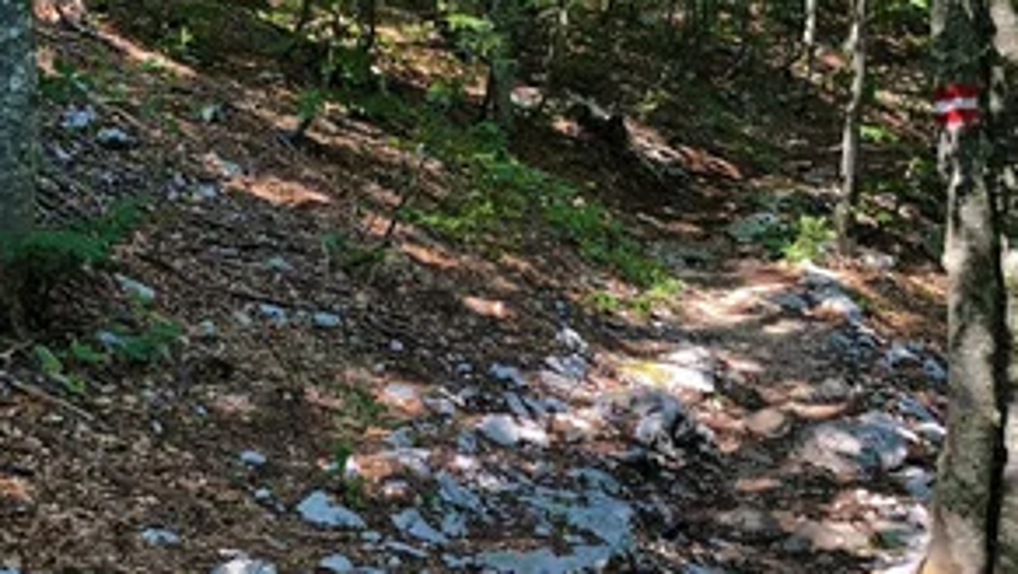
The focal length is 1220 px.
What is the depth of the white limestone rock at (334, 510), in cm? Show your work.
Edges: (304, 496), (363, 529)
Actual span ≈ 35.5 cm
Span in pixels = √((363 − 304)² + (529 − 496)²) = 68 px
Distance = focal length × actual span / span in pixels = 1220 × 35.5 / 68 = 636.9 cm
